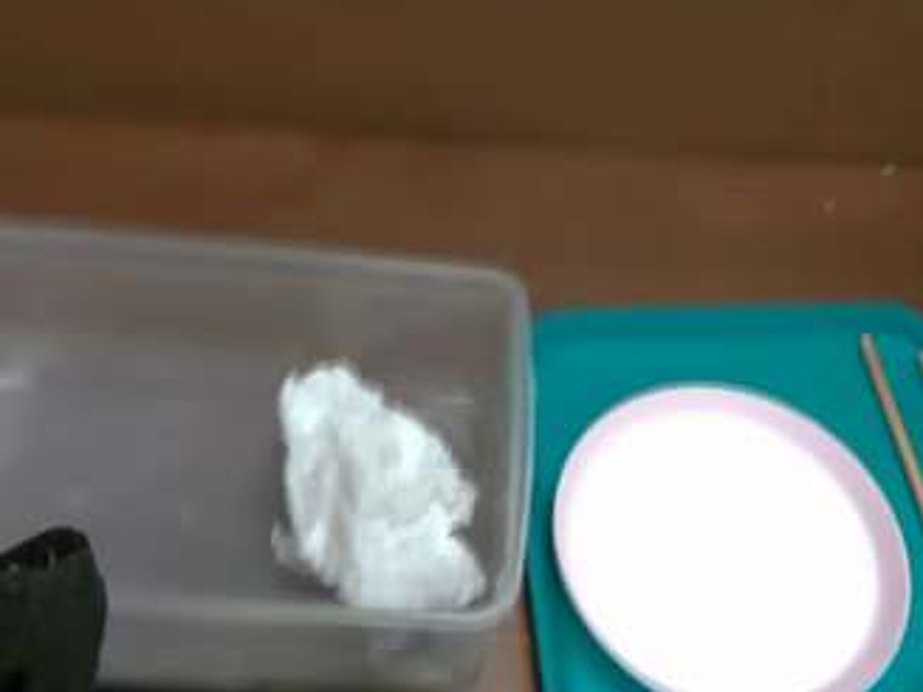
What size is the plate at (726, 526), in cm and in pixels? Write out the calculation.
True size: about 18.4 cm
Opposite edges: (598, 420), (865, 688)
Size in pixels = sqrt((865 - 598)^2 + (688 - 420)^2) = 378 px
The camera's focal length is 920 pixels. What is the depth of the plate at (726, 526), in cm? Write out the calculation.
Distance from the camera = focal length * true size / size in pixels = 920 * 18.4 / 378 = 44.8 cm
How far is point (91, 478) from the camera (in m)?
0.467
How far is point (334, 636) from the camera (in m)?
0.358
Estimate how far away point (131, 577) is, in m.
0.435
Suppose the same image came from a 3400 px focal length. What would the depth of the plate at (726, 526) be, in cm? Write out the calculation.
Distance from the camera = focal length * true size / size in pixels = 3400 * 18.4 / 378 = 165.5 cm
